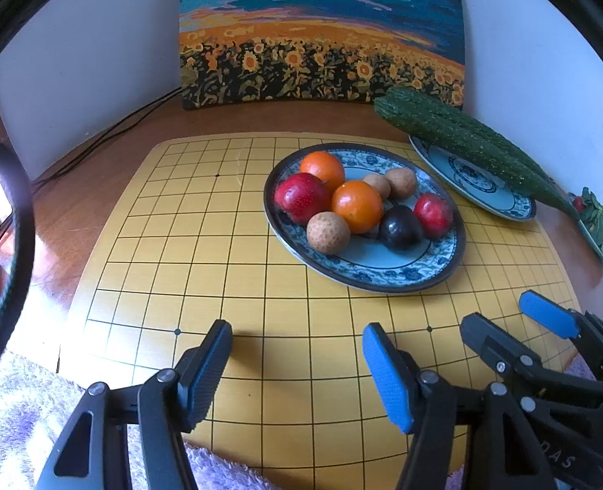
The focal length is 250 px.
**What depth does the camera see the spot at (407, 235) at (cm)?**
approximately 14.0 cm

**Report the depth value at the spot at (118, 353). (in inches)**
approximately 4.1 in

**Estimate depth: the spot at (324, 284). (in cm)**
approximately 14.2 cm

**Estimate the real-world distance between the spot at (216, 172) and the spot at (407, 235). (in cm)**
approximately 16.0 cm

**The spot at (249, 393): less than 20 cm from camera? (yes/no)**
yes

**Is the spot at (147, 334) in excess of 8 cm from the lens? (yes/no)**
yes

